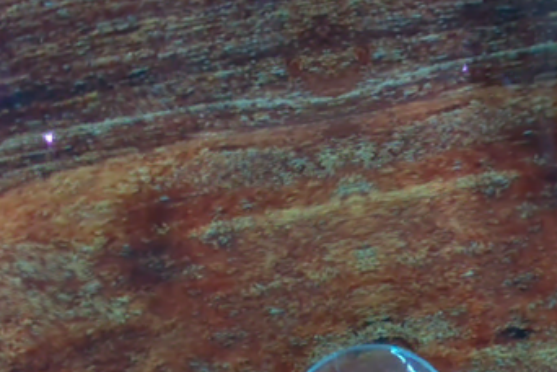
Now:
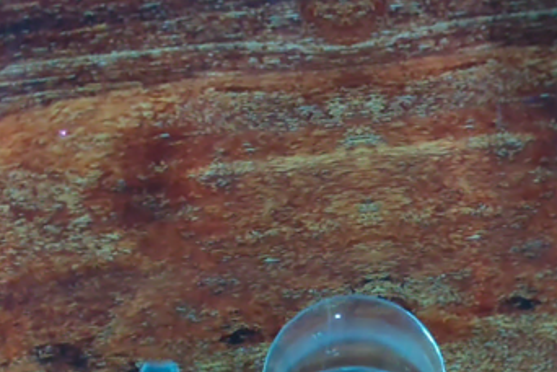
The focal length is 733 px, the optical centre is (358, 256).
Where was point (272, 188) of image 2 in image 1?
[272, 241]
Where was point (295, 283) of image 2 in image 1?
[301, 330]
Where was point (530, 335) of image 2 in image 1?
[526, 362]
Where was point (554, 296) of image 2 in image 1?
[547, 324]
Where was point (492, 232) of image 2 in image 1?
[484, 268]
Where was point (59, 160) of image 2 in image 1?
[64, 230]
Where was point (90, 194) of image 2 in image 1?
[97, 261]
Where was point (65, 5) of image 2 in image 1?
[55, 76]
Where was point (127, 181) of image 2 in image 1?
[132, 246]
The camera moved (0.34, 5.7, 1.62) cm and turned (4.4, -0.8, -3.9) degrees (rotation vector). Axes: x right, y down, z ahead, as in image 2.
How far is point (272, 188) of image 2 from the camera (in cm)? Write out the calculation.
Same point in image 1: (272, 241)
Lens distortion: small
With the camera's turn undone = (272, 241) rotated by (-4.4, 0.8, 3.9) degrees = (282, 292)
Parallax in y = 292 - 188 = 104 px
Pixels from centre = 292 - 256 = 36 px
Depth = (focal length * move down - pixels from centre * move ahead) / parallax = (733 * 5.7 - 36 * 1.62) / 104 = (4178.1 - 58.32) / 104 = 4119.78 / 104 = 39.6 cm
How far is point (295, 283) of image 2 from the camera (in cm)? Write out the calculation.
Same point in image 1: (301, 330)
Lens distortion: small
With the camera's turn undone = (301, 330) rotated by (-4.4, 0.8, 3.9) degrees = (304, 384)
Parallax in y = 384 - 283 = 101 px
Pixels from centre = 384 - 256 = 128 px
Depth = (focal length * move down - pixels from centre * move ahead) / parallax = (733 * 5.7 - 128 * 1.62) / 101 = (4178.1 - 207.36) / 101 = 3970.74 / 101 = 39.3 cm
